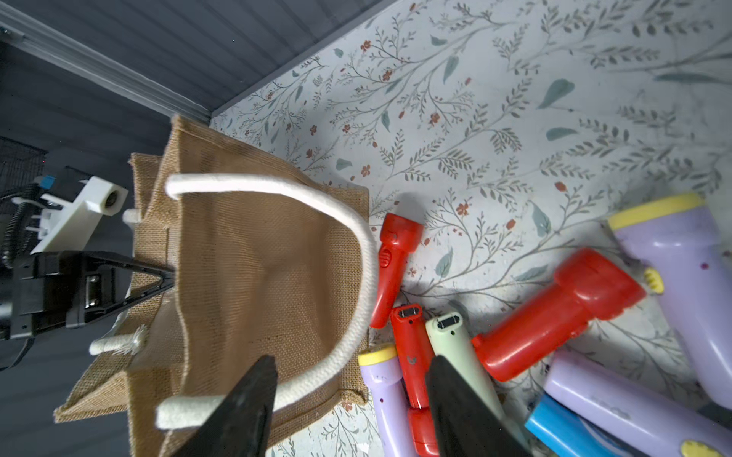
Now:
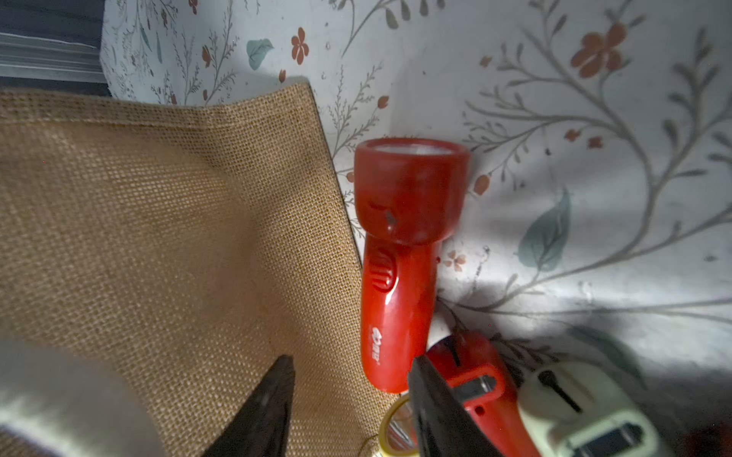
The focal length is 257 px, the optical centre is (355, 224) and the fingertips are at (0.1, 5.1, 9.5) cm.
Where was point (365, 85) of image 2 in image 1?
[390, 195]
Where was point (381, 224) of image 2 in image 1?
[391, 241]
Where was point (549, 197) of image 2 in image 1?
[447, 249]
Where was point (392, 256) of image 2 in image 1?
[391, 255]
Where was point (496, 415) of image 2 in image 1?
[416, 325]
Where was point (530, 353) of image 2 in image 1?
[434, 314]
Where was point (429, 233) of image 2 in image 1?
[405, 247]
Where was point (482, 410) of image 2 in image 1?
[411, 322]
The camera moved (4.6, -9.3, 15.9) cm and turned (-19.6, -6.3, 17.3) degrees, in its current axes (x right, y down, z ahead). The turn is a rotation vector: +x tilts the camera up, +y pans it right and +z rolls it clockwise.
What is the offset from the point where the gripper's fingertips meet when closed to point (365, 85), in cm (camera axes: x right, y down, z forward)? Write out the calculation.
Same point in image 1: (390, 195)
Lens distortion: small
Without the rotation = (390, 195) rotated by (19.6, 6.3, -17.3) degrees = (399, 83)
Parallax in x = 399 − 365 = 34 px
Pixels from centre = 399 − 355 = 44 px
Depth = (focal length × move right − pixels from centre × move ahead) / parallax = (257 × 4.6 − 44 × 15.9) / 34 = (1182.2 − 699.6) / 34 = 482.6 / 34 = 14.2 cm
Right of the camera ≈ 0.6 cm
Down from the camera ≈ -7.2 cm
Offset = (right, down, depth) − fingertips = (0.6, -7.2, 14.2) − (0.1, 5.1, 9.5) = (0.5, -12.3, 4.7) cm
Between the fingers? no
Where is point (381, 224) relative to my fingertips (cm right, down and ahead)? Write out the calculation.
Same point in image 1: (391, 241)
Lens distortion: small
Without the rotation = (391, 241) rotated by (19.6, 6.3, -17.3) degrees = (412, 135)
Parallax in y = 135 − 224 = -89 px
Pixels from centre = 135 − 224 = -89 px
Depth = (focal length × move down − pixels from centre × move ahead) / parallax = (257 × (-9.3) − (-89) × 15.9) / (-89) = (-2390.1 − (-1415.1)) / (-89) = -975 / (-89) = 11.0 cm
Right of the camera = (x − centre x) × depth / focal length = (381 − 355) × 11.0 / 257 = 1.1 cm
Down from the camera = (y − centre y) × depth / focal length = (224 − 224) × 11.0 / 257 = 0.0 cm
Offset = (right, down, depth) − fingertips = (1.1, 0.0, 11.0) − (0.1, 5.1, 9.5) = (1.0, -5.1, 1.5) cm
Between the fingers? no
